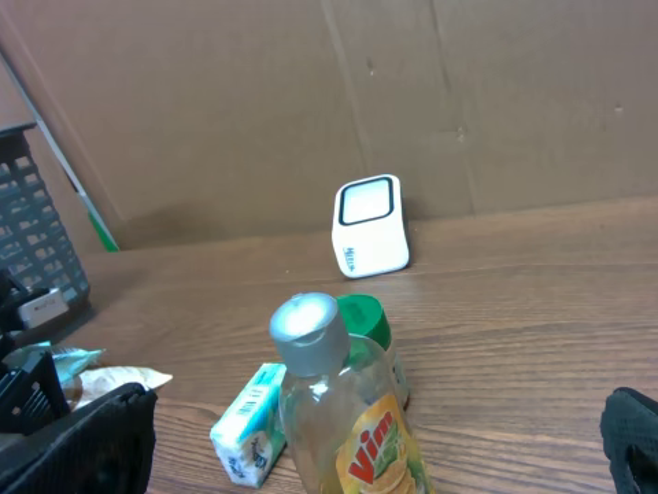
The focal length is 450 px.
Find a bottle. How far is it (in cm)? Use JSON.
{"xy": [354, 448], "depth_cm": 19.7}
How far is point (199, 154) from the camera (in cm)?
77.8
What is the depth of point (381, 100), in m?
0.606
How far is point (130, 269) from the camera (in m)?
0.827
